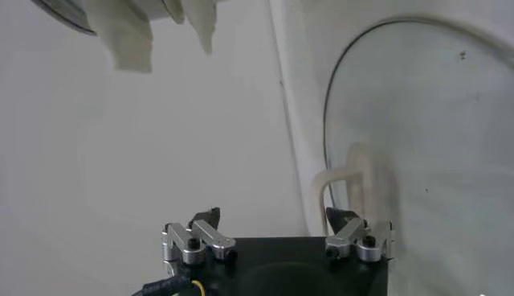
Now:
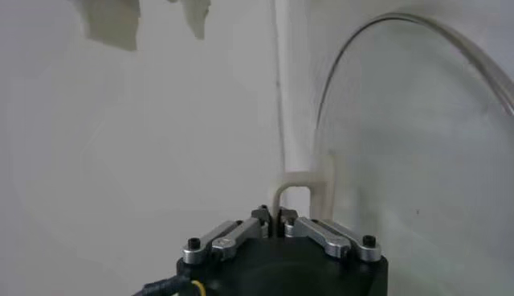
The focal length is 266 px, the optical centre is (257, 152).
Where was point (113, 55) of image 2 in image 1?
[122, 74]
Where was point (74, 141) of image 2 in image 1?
[94, 159]
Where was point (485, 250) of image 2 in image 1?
[489, 220]
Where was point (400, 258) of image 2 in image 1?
[415, 237]
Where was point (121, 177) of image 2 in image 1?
[141, 188]
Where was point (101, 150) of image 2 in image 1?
[120, 164]
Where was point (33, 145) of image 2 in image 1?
[57, 167]
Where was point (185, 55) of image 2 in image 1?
[189, 65]
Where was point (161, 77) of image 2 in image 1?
[170, 89]
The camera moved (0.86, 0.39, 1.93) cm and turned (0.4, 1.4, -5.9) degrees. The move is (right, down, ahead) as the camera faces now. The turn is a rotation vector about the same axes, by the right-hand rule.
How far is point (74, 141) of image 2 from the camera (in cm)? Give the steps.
Match in image 1: (94, 159)
Lens distortion: small
With the camera's turn undone = (94, 159) rotated by (-0.4, -1.4, 5.9) degrees = (85, 144)
Shift in x = 85 - 74 = 11 px
Pixels from centre = 85 - 257 = -172 px
Depth = (focal length * move right - pixels from centre * move ahead) / shift = (266 * 0.86 - (-172) * 1.93) / 11 = (228.76 - (-331.96)) / 11 = 560.72 / 11 = 51.0 cm
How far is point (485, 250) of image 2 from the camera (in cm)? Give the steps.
Match in image 1: (489, 220)
Lens distortion: small
With the camera's turn undone = (489, 220) rotated by (-0.4, -1.4, 5.9) degrees = (470, 243)
Shift in x = 470 - 485 = -15 px
Pixels from centre = 470 - 257 = 213 px
Depth = (focal length * move right - pixels from centre * move ahead) / shift = (266 * 0.86 - 213 * 1.93) / (-15) = (228.76 - 411.09) / (-15) = -182.33 / (-15) = 12.2 cm
